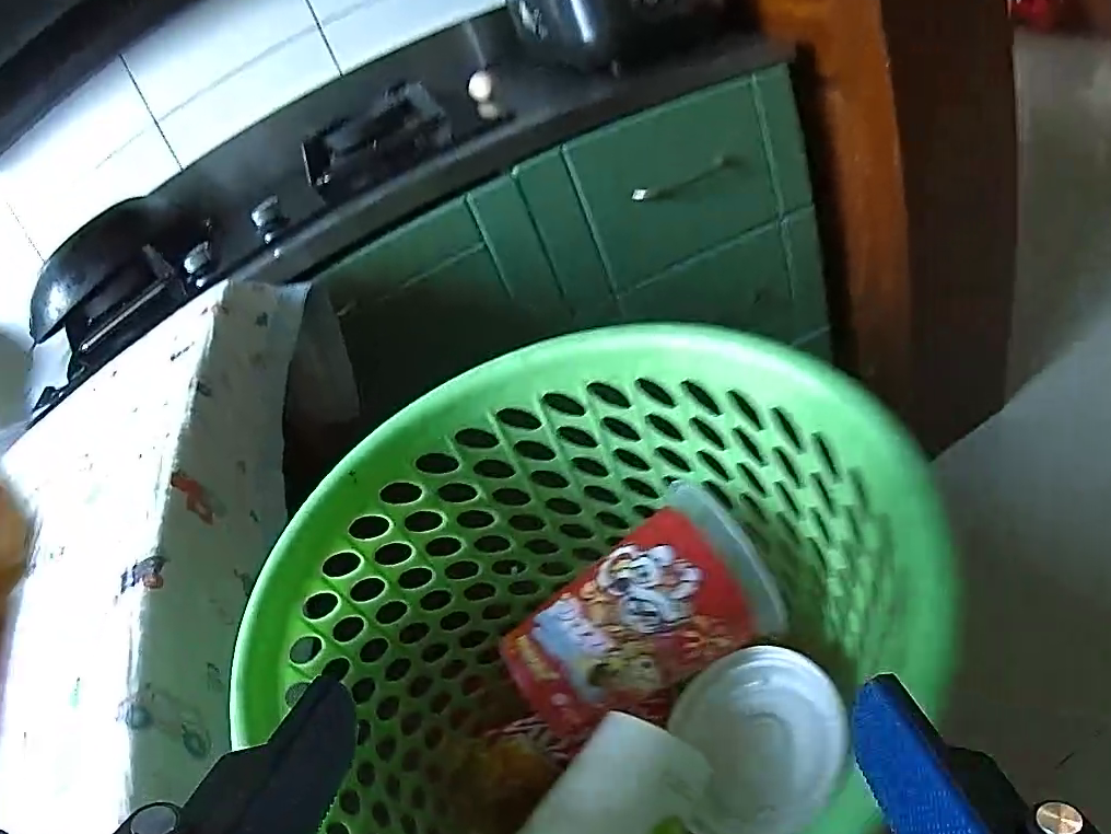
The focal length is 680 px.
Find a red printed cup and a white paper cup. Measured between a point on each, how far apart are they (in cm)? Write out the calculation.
Red printed cup: at (633, 620), depth ≈ 28.8 cm
White paper cup: at (601, 818), depth ≈ 25.1 cm
Offset in the image plane ≈ 7.8 cm
Depth offset = 28.8 - 25.1 = 3.7 cm
Total distance = √(offset in the image plane² + depth offset²) = √(7.8² + 3.7²) = 8.6 cm
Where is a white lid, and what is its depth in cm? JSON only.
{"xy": [761, 746], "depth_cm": 27.8}
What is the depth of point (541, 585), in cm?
39.2
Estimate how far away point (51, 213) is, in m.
0.84
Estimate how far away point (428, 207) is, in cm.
68.6
